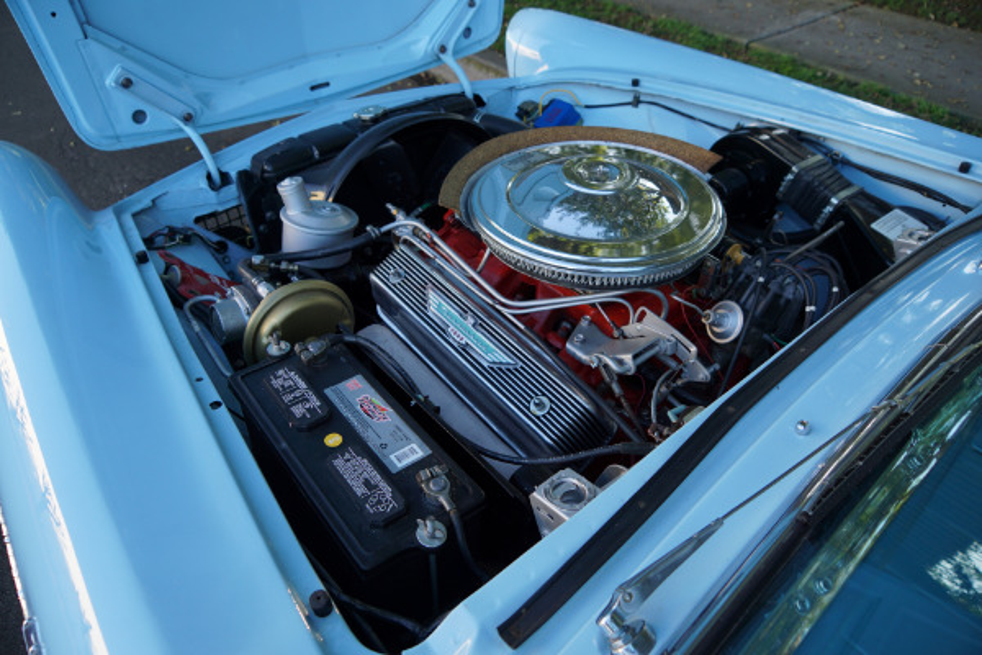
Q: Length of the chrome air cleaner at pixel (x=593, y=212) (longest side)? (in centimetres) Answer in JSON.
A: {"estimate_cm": 37}
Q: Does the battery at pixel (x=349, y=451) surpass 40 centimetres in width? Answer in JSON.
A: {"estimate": false}
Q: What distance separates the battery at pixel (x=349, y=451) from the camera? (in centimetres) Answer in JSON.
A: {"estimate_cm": 107}
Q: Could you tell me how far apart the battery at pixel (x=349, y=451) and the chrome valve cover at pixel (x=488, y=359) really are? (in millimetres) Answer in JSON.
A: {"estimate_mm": 244}
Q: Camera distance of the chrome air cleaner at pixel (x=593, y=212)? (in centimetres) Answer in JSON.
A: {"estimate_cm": 122}
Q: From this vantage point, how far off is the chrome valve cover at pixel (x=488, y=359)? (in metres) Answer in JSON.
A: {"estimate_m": 1.22}
